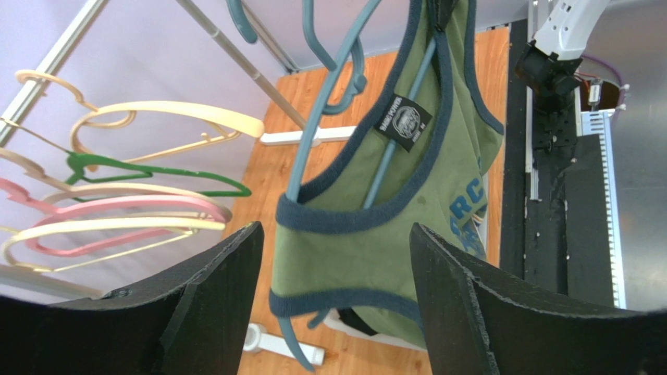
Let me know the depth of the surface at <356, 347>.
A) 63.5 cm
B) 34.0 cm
A)
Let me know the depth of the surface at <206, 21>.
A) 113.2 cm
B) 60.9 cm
B)
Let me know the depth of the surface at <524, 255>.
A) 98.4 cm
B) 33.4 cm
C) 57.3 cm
C)
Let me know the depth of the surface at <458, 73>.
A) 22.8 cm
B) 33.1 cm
B)
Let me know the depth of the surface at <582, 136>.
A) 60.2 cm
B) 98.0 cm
A)
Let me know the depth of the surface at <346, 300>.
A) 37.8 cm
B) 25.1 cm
B)
